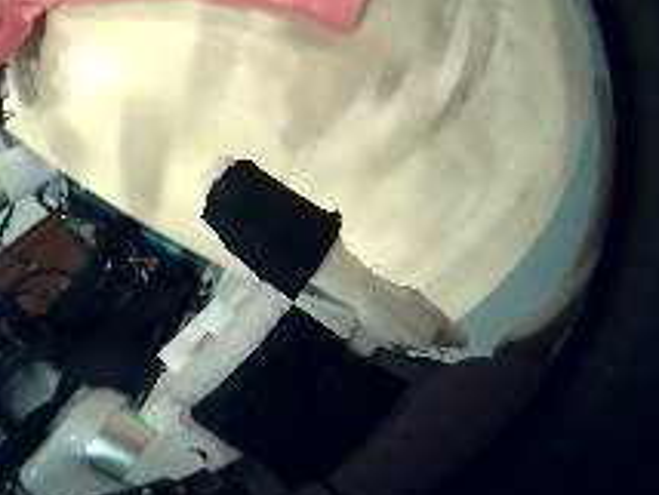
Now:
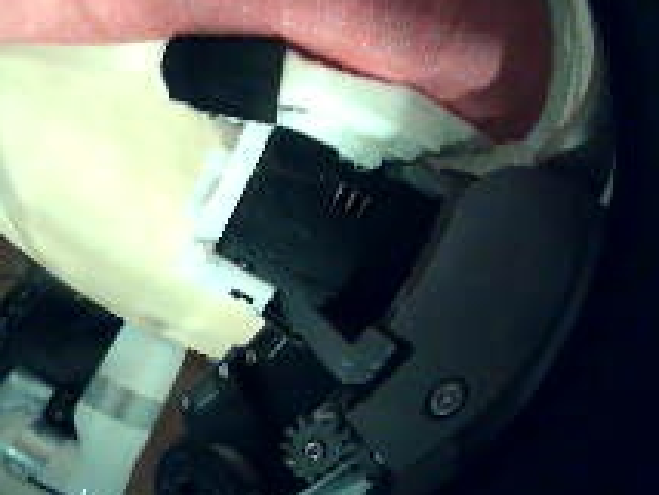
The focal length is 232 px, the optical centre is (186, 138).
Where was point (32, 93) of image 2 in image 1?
[267, 25]
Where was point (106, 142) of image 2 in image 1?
[318, 51]
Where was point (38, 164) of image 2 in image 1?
[244, 79]
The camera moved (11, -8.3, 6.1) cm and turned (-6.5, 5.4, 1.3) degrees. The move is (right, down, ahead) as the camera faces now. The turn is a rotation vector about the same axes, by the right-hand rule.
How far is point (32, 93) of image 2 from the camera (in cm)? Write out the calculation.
In image 1: (267, 25)
Lens distortion: too large to triangulate
Depth ≈ 8.9 cm
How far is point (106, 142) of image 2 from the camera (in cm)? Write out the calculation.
In image 1: (318, 51)
Lens distortion: too large to triangulate
Depth ≈ 8.7 cm
